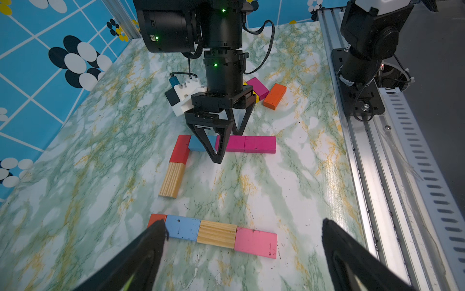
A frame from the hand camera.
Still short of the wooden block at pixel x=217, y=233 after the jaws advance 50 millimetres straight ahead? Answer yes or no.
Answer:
Yes.
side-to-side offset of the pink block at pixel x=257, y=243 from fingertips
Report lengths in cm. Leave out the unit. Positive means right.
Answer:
2.5
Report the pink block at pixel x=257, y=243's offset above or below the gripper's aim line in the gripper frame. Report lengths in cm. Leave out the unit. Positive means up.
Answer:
-14.5
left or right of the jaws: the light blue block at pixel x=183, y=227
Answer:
left
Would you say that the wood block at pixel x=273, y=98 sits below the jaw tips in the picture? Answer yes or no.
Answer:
No.
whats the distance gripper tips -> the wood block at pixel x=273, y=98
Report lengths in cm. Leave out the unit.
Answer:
30.9
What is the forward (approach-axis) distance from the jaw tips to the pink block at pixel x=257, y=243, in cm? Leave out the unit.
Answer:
8.2
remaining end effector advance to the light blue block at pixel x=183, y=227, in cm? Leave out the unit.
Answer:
10.7
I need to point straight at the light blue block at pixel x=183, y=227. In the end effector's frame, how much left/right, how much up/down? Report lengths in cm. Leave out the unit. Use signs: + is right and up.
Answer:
[-9.0, -15.0]
